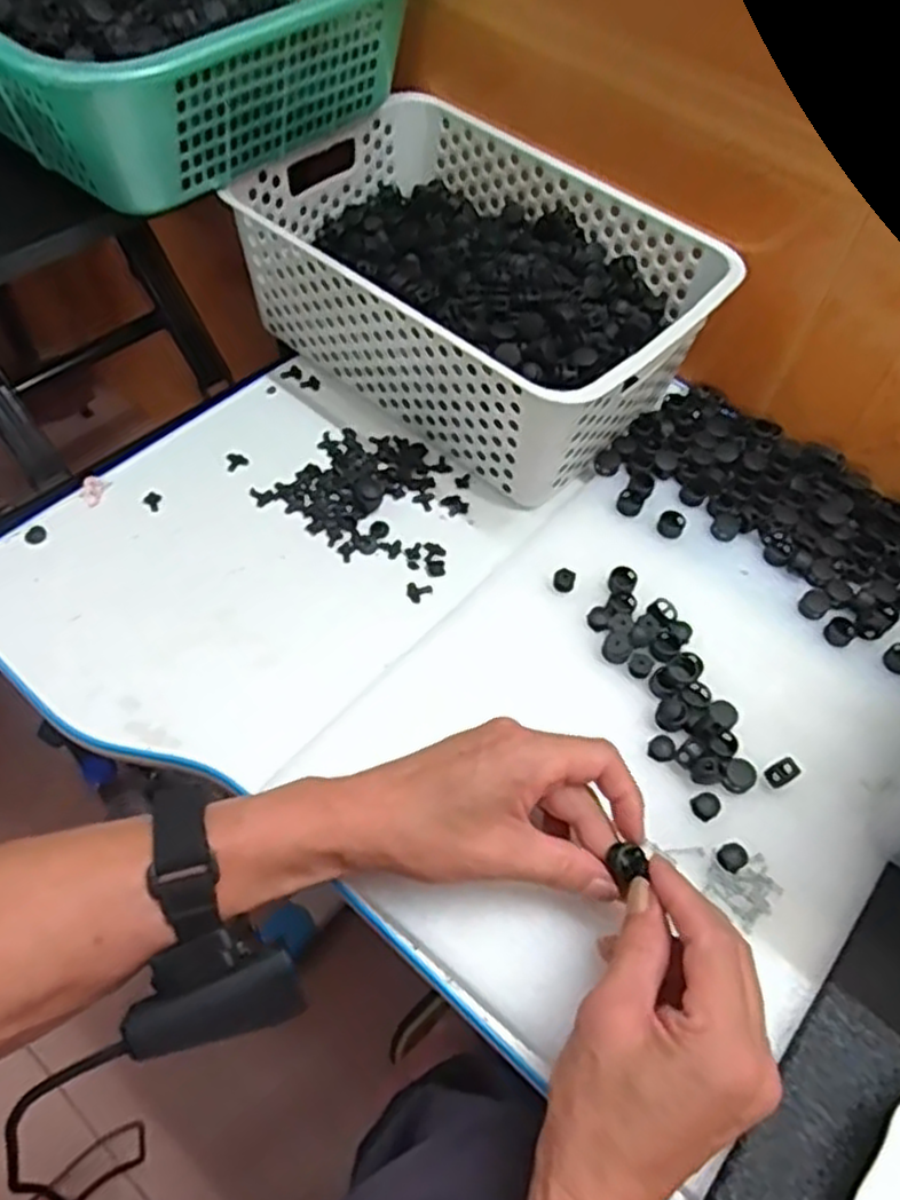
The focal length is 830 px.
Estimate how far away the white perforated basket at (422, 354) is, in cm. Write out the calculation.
Edge pixels: (248, 174), (623, 433)
True size: about 32.2 cm
Size in pixels = sqrt((623 - 248)^2 + (433 - 174)^2) = 456 px
Depth = focal length * true size / size in pixels = 830 * 32.2 / 456 = 58.6 cm
